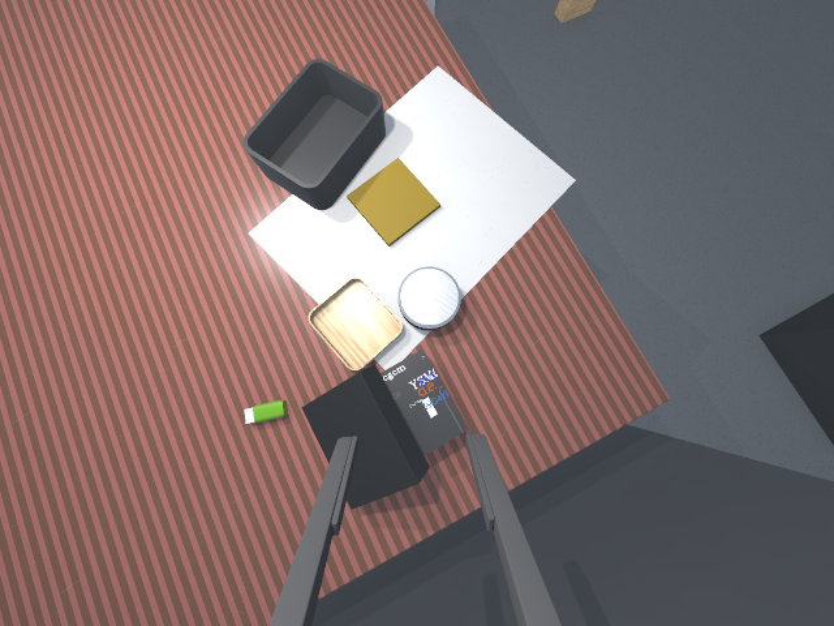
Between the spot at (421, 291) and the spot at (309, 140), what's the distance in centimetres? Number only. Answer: 30.3
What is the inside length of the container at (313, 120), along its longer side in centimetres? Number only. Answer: 16.4
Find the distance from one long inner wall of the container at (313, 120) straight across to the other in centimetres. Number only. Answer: 11.5
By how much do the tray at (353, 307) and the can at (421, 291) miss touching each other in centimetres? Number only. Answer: 0.7
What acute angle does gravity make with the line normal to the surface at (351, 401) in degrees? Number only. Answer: 28
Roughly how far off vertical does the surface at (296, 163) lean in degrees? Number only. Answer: 90
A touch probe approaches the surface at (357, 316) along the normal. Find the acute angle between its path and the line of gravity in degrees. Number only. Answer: 0
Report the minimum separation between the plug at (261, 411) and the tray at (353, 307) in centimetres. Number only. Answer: 9.2
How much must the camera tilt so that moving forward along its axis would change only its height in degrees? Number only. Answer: 10
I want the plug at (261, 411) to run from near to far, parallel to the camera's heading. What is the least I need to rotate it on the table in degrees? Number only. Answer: 73
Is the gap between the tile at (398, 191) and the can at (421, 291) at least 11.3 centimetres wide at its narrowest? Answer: no
